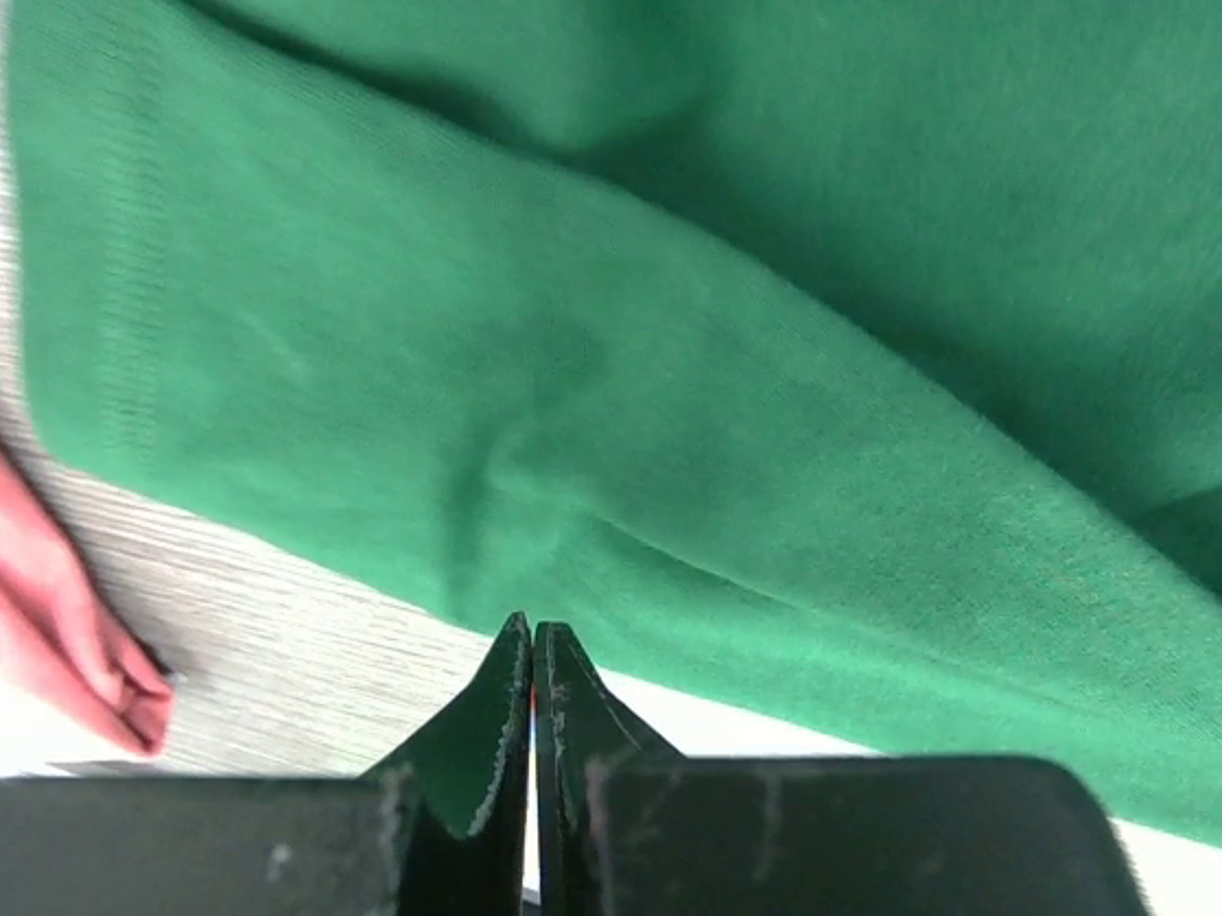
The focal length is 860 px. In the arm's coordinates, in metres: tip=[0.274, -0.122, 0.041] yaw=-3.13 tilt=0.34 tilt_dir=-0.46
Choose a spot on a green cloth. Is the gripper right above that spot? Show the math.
Green cloth: pixel (746, 460)
Going straight down, the gripper lands at: (562, 579)
Gap right in the picture: about 0.029 m
Gap up in the picture: about 0.037 m
Picture right, in the arm's axes = (cos(yaw), sin(yaw)) = (cos(-3.13), sin(-3.13)) = (-1.000, -0.012)
Picture up, in the arm's axes = (-sin(yaw), cos(yaw)) = (0.012, -1.000)
Move = gap right * picture right + gap up * picture up = 0.029 * (-1.000, -0.012) + 0.037 * (0.012, -1.000) = (-0.029, -0.037) m
Target = tip + move = (0.274, -0.122) + (-0.029, -0.037) = (0.245, -0.159) m
Length of the move = sqrt((-0.029)^2 + (-0.037)^2) = 0.047 m
Lined up (within 0.02 m)? 0.047 >= 0.02, so no
